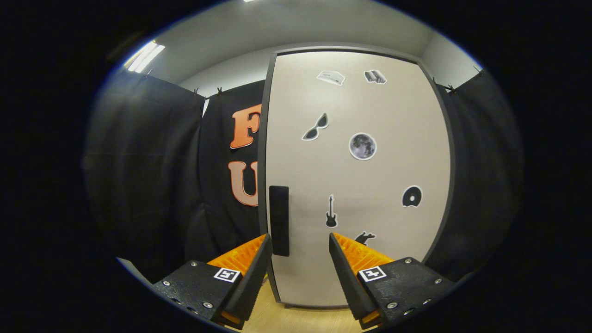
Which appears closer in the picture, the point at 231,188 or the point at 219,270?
the point at 219,270

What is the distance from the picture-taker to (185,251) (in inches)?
23.20

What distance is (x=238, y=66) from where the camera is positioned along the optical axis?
2.697ft

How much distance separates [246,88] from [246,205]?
0.804 meters

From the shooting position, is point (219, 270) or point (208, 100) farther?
point (208, 100)

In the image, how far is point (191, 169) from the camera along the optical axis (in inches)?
29.60

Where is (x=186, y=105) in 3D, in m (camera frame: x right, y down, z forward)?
(-0.714, -0.480, 0.653)

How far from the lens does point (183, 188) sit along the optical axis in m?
0.696

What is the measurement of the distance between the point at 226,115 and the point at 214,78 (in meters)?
0.520

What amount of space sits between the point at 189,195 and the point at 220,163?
1.011 feet

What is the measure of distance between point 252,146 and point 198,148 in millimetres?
399

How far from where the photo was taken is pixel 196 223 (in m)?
0.718

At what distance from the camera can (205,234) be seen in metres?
0.726

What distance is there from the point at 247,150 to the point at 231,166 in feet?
0.471

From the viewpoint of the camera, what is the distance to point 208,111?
0.789 metres

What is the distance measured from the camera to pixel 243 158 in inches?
30.09

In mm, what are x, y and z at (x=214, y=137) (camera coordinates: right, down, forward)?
(-521, -245, 787)

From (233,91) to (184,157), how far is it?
557 millimetres

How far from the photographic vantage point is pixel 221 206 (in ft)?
2.598

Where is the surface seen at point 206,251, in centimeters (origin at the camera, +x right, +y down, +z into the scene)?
(-59.2, 57.3, 69.1)
